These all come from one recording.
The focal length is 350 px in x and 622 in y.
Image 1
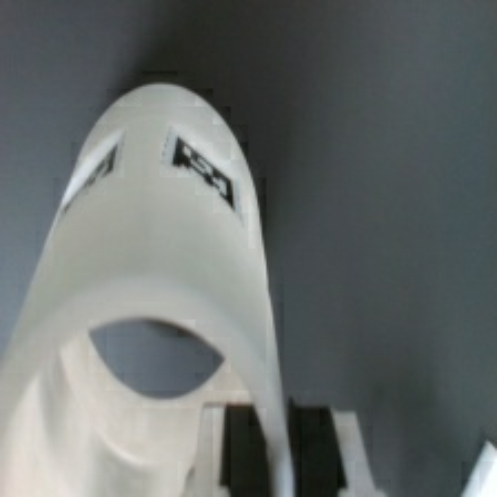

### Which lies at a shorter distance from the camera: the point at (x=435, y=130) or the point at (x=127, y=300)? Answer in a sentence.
The point at (x=127, y=300) is in front.

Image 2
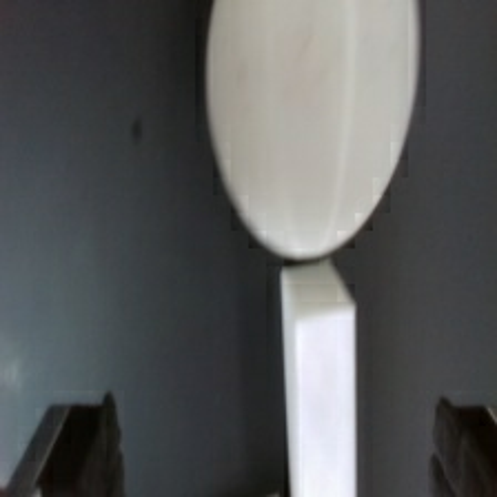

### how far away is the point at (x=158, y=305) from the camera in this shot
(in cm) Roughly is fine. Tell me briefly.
15 cm or so.

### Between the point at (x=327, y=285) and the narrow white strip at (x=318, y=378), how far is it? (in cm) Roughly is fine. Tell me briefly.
Close to 2 cm.

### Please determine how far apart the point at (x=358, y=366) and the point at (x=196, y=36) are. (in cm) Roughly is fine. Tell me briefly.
Roughly 11 cm.

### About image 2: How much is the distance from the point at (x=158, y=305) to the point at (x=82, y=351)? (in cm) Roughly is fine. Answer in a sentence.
I get 3 cm.

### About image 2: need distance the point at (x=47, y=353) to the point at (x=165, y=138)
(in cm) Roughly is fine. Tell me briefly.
Looks like 7 cm.

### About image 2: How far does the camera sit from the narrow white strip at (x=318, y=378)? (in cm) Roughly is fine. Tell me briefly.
Roughly 12 cm from the viewpoint.

